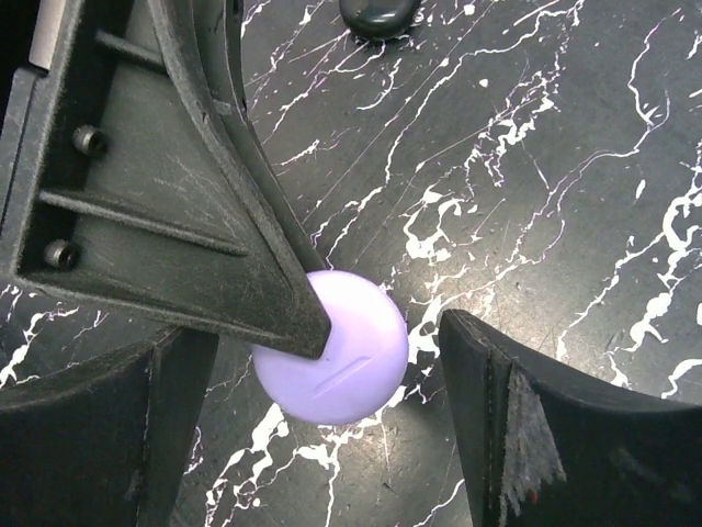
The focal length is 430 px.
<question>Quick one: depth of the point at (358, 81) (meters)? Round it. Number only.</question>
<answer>0.26</answer>
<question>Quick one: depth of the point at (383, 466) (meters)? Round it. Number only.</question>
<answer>0.23</answer>
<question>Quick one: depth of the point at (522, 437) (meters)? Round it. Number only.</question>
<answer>0.08</answer>
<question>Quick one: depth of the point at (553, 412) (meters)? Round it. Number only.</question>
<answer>0.07</answer>
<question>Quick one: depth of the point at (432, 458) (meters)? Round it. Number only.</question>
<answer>0.23</answer>
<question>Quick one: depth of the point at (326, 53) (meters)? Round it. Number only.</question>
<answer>0.27</answer>
